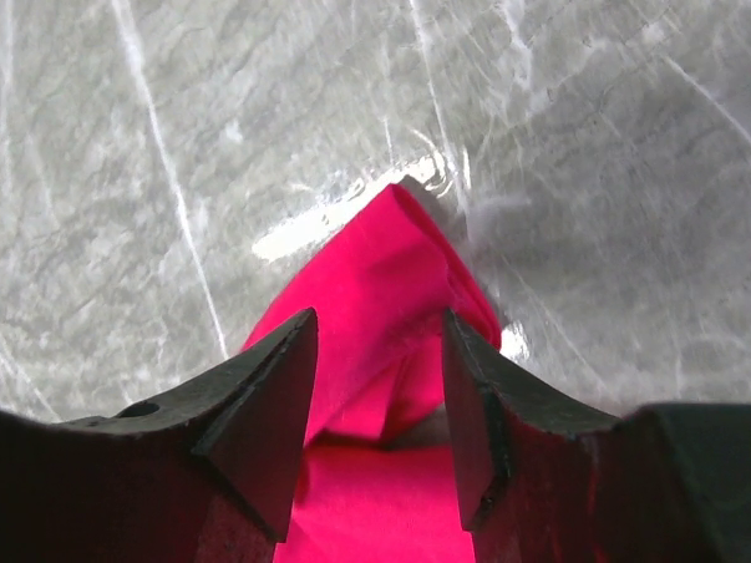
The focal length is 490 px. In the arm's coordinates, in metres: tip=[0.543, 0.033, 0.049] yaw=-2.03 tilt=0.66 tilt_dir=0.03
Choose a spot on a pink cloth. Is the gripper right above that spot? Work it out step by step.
Pink cloth: at (380, 285)
Going straight down, the gripper lands at: (393, 305)
Error right in the picture ≈ -0.005 m
Error up in the picture ≈ 0.006 m
Picture right, in the arm's axes = (cos(yaw), sin(yaw)) = (cos(-2.03), sin(-2.03)) = (-0.443, -0.896)
Picture up, in the arm's axes = (-sin(yaw), cos(yaw)) = (0.896, -0.443)
Move = error right · picture right + error up · picture up = -0.005 · (-0.443, -0.896) + 0.006 · (0.896, -0.443) = (0.008, 0.002) m
New position = tip + move = (0.543, 0.033) + (0.008, 0.002) = (0.551, 0.035) m
Distance to move = √(0.008² + 0.002²) = 0.008 m
Lined up (within 0.02 m)? 0.008 < 0.02, so yes
